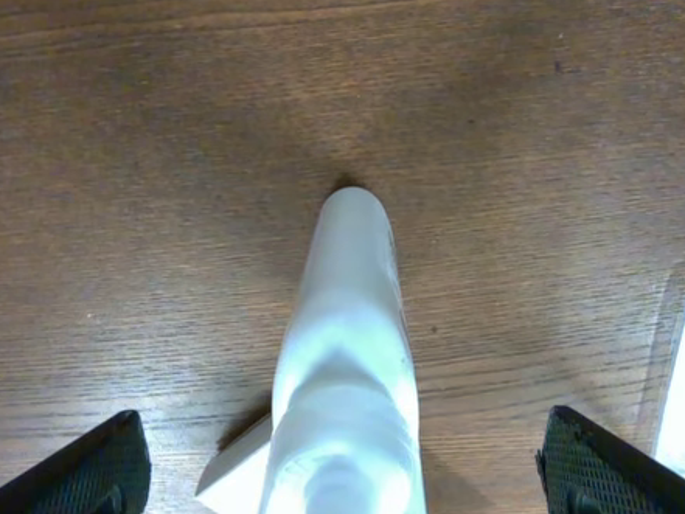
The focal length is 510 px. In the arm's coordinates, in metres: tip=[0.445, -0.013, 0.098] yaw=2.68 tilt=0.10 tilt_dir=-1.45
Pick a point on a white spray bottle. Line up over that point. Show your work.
White spray bottle: pixel (342, 474)
Going straight down, the gripper lands at: (345, 435)
Offset right in the image ~ 0.001 m
Offset up in the image ~ 0.005 m (measured in the arm's xy plane; from this camera angle, the point appears below the landing spot)
Image right, in the arm's axes = (cos(yaw), sin(yaw)) = (cos(2.68), sin(2.68)) = (-0.895, 0.445)
Image up, in the arm's axes = (-sin(yaw), cos(yaw)) = (-0.445, -0.895)
Move = offset right * image right + offset up * image up = 0.001 * (-0.895, 0.445) + 0.005 * (-0.445, -0.895) = (-0.003, -0.004) m
New position = tip + move = (0.445, -0.013) + (-0.003, -0.004) = (0.442, -0.017) m
Length of the move = sqrt((-0.003)**2 + (-0.004)**2) = 0.005 m
Lined up before the move (within 0.02 m)? 0.005 < 0.02, so yes
